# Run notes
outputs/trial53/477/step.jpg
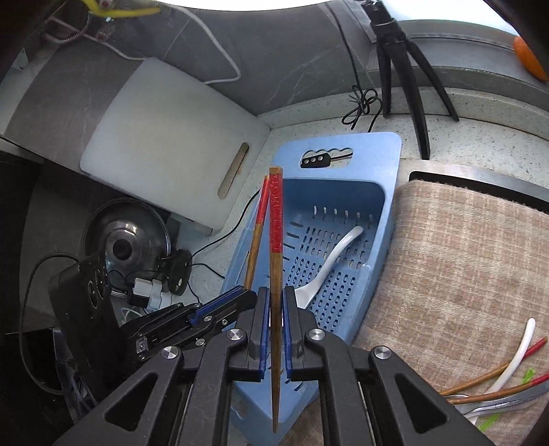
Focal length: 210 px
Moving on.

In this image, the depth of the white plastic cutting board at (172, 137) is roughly 13.6 in.
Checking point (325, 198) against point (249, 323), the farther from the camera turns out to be point (325, 198).
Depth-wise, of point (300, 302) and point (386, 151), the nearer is point (386, 151).
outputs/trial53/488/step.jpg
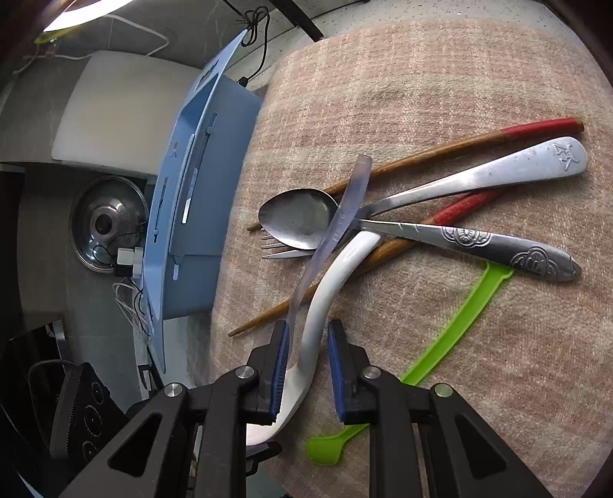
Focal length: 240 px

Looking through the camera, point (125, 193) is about 21.1 in away.
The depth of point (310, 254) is 5.2 in.
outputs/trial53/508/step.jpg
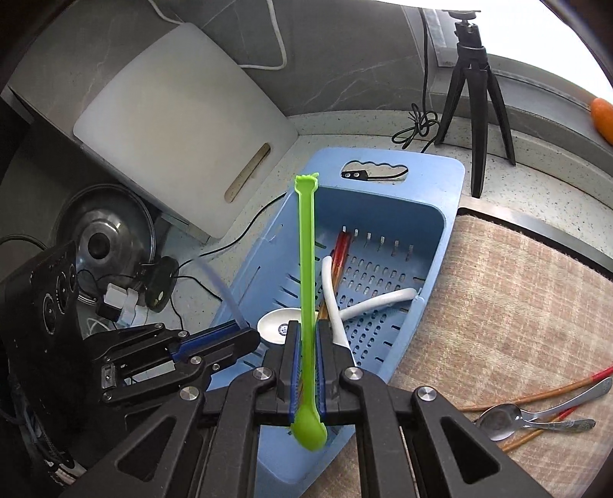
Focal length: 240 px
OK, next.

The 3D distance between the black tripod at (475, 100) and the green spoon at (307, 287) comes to 9.5 in.
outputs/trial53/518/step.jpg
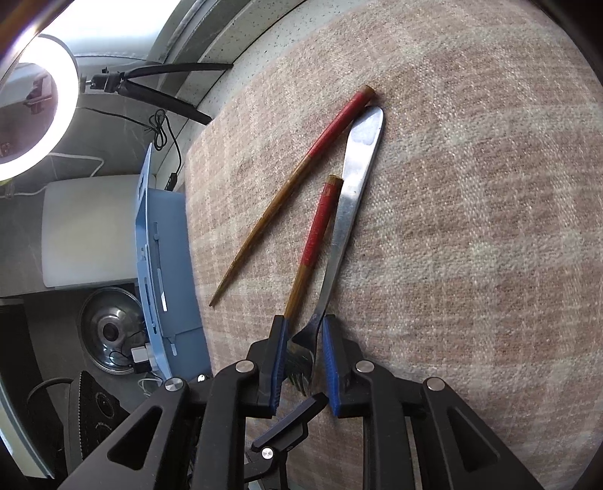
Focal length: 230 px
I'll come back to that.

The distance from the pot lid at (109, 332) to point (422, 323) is 32.9 in.
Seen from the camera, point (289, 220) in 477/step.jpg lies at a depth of 12.5 in.
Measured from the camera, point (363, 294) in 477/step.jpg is 6.0 in away.
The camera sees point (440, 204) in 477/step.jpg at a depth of 6.4 in.
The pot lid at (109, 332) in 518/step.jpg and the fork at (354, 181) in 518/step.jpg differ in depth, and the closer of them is the fork.
